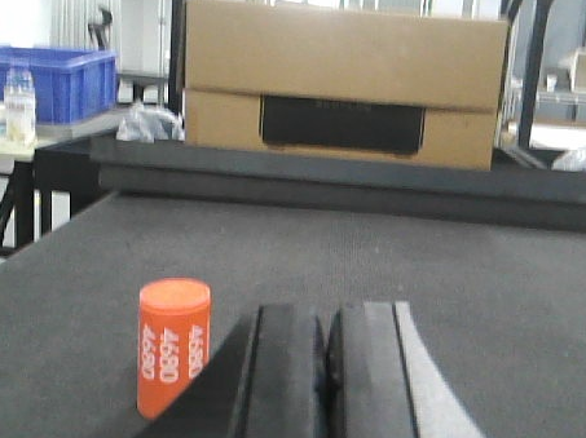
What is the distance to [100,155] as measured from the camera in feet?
3.08

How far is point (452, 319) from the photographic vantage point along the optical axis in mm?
595

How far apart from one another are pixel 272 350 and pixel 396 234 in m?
0.75

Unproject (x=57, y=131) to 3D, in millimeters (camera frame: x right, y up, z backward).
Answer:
(-549, 207, -1512)

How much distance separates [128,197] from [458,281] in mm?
501

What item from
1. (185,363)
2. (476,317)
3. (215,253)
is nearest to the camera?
(185,363)

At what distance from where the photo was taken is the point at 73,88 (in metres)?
1.54

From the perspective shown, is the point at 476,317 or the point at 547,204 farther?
the point at 547,204

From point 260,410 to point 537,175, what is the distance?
0.88m

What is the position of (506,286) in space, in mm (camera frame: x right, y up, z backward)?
(227, -71, -684)

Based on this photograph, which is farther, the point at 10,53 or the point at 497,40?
the point at 10,53

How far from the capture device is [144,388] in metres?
0.42

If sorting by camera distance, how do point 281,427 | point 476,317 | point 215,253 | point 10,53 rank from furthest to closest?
1. point 10,53
2. point 215,253
3. point 476,317
4. point 281,427

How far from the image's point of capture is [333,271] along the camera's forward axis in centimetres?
69.3

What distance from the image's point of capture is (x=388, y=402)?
86mm

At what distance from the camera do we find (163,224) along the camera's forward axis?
0.82 m

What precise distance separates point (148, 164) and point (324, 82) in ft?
0.92

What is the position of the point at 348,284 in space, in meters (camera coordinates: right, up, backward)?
(0.057, -0.067, -0.659)

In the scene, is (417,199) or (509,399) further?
(417,199)

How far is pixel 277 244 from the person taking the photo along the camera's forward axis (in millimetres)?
769

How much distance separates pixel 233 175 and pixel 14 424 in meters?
0.55

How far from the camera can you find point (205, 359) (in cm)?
43.3

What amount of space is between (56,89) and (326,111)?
2.817ft
